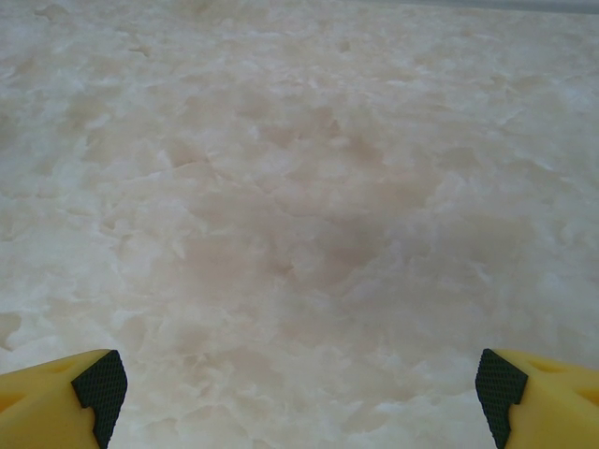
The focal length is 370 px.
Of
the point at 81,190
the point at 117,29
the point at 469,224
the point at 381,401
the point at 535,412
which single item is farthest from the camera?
the point at 117,29

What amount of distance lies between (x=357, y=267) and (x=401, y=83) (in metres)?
0.201

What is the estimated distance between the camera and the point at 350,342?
253 millimetres

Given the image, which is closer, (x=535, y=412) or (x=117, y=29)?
(x=535, y=412)

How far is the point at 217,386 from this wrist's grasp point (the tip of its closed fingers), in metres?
0.175

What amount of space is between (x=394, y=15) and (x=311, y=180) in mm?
243

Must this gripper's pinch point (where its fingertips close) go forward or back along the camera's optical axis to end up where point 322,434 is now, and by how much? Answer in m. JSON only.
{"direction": "forward", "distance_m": 0.135}

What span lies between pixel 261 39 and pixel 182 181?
0.643 feet

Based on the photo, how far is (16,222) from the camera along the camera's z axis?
0.313 metres

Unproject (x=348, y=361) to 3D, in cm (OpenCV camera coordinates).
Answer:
(3.3, 9.0, 24.7)

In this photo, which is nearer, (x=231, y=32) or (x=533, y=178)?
(x=533, y=178)

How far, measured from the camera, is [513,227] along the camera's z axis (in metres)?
0.286

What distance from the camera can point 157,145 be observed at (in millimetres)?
344

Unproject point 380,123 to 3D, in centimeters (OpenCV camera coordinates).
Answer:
(7.5, -9.7, 34.1)

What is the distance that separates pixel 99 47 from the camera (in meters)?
0.415

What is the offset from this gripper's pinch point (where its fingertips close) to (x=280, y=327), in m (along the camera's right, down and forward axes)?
(-0.014, 0.035, 0.167)

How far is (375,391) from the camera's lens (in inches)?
9.37

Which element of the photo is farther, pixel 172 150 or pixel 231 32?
pixel 231 32

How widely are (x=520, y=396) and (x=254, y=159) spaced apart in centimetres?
28.4

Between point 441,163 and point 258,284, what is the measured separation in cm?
18.7

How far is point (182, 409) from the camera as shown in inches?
9.41

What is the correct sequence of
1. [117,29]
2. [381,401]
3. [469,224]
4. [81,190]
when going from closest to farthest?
[381,401]
[469,224]
[81,190]
[117,29]

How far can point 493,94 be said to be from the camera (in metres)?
0.351

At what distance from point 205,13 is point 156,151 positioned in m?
0.207

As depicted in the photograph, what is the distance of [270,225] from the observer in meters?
0.298

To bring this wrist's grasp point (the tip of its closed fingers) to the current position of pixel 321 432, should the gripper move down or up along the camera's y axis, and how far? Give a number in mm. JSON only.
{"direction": "down", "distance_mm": 92}

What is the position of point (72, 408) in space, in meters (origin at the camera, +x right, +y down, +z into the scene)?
(-0.047, 0.037, 0.075)
